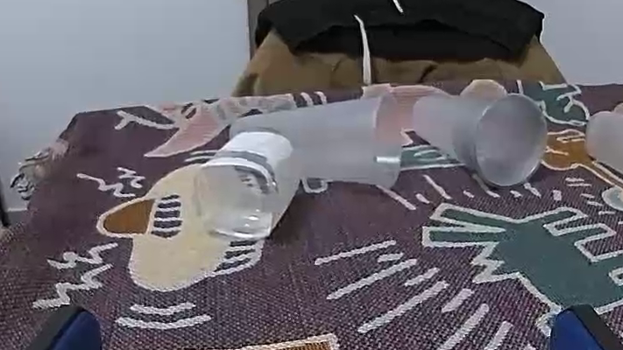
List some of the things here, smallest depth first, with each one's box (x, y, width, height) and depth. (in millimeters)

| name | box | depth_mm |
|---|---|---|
| clear plastic cup | [195, 131, 104, 107] | 390 |
| clear plastic cup | [230, 94, 174, 94] | 455 |
| clear plastic cup | [413, 94, 134, 92] | 475 |

